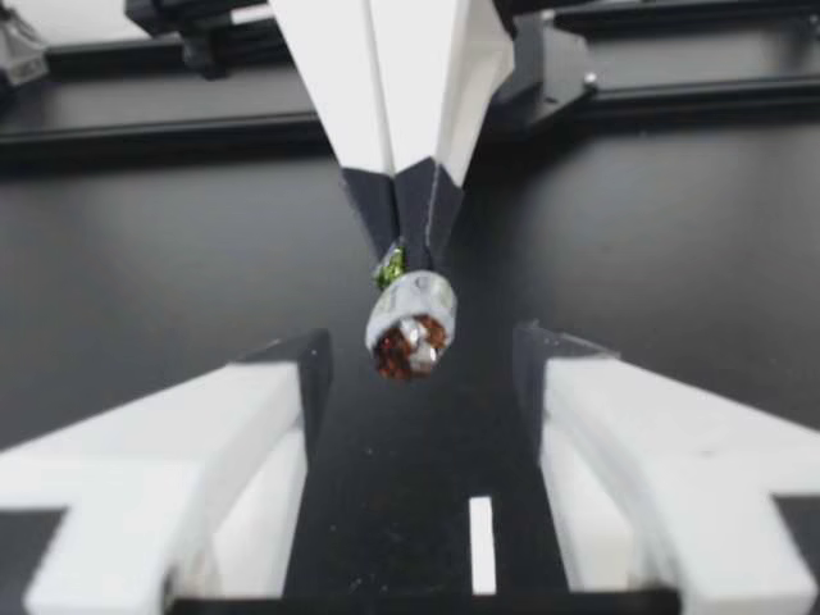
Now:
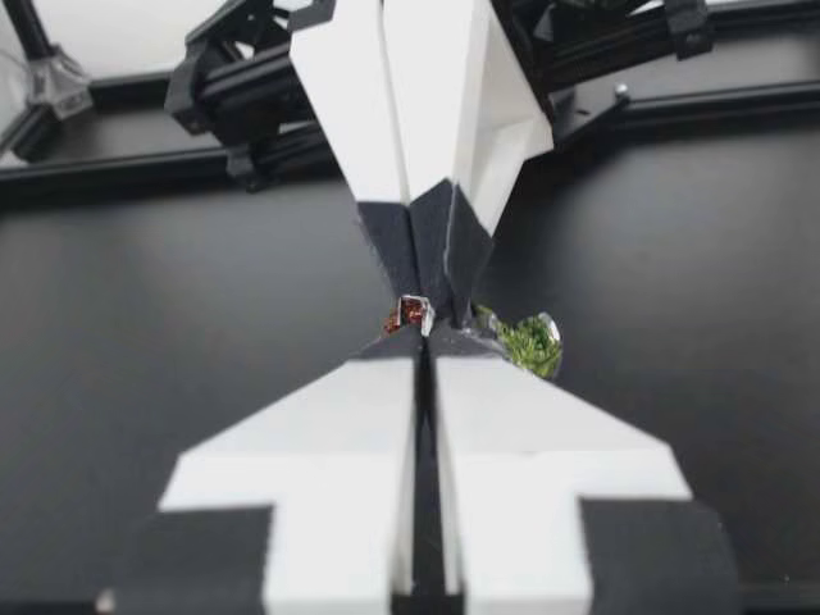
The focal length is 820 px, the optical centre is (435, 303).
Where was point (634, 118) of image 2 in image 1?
[602, 108]
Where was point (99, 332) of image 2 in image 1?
[51, 310]
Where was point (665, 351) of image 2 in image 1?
[625, 345]
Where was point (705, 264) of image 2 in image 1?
[667, 259]
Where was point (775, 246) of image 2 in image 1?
[736, 243]
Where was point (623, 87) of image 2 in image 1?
[592, 77]
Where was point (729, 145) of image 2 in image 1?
[694, 139]
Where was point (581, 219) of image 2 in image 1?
[545, 209]
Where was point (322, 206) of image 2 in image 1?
[284, 187]
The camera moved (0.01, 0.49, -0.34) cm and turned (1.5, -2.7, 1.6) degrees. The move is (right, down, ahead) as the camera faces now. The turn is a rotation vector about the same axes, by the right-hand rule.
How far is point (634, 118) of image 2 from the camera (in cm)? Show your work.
Match in image 1: (602, 108)
Lens distortion: small
Without the rotation = (602, 108) rotated by (-1.5, 2.7, -1.6) degrees = (636, 123)
Disparity in y = 123 - 118 = 5 px, too small to triangulate
Estimated depth ~ 60.5 cm
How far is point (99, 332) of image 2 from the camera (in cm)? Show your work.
Match in image 1: (51, 310)
Lens distortion: small
Without the rotation = (51, 310) rotated by (-1.5, 2.7, -1.6) degrees = (98, 341)
Disparity in y = 341 - 332 = 9 px, too small to triangulate
Estimated depth ~ 51.2 cm
